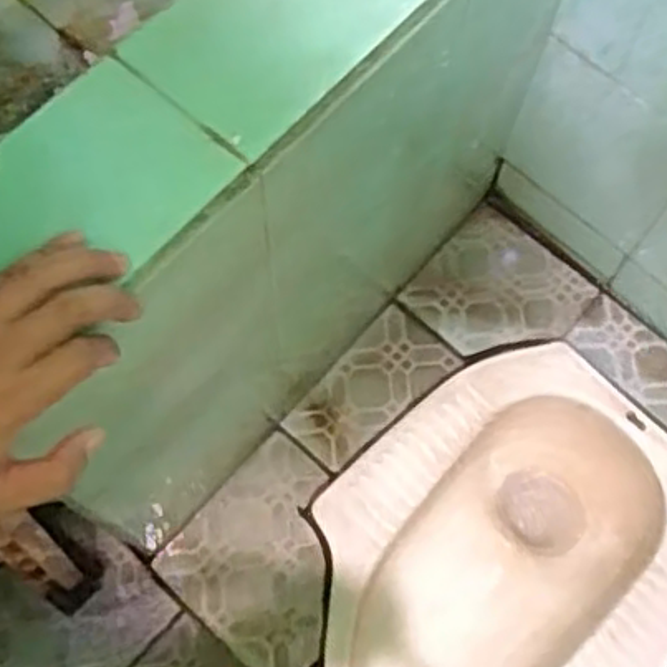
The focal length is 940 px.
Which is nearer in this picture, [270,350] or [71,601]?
[270,350]

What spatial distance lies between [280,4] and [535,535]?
86.8 cm

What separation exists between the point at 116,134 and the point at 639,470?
81.8 centimetres

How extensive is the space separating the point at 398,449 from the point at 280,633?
9.13 inches

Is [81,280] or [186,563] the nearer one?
[81,280]

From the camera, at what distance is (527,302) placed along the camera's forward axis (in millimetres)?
1169

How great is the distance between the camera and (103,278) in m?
0.495

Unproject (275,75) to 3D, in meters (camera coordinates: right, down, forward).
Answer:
(-0.035, -0.156, 0.557)

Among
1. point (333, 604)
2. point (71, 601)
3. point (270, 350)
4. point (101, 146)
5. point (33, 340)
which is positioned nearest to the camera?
point (33, 340)

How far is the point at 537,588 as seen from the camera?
1148mm

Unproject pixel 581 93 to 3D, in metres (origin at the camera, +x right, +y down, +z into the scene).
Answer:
(0.250, -0.242, 0.921)

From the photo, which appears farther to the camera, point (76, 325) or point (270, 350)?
point (270, 350)

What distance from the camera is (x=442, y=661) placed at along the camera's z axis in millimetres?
1080

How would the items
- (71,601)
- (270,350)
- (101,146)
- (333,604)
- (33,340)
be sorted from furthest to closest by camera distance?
(71,601) → (333,604) → (270,350) → (101,146) → (33,340)

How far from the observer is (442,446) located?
1.110 metres

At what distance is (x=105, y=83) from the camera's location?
552 mm

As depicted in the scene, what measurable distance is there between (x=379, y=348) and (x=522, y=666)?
384mm

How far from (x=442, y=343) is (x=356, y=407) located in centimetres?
12.9

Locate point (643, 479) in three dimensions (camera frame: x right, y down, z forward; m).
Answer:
(0.368, 0.171, 1.136)

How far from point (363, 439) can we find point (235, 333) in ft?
1.410

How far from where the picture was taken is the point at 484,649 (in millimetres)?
1104

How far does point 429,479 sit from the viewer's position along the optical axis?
109.7 cm

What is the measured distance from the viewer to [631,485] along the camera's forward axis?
114.4cm
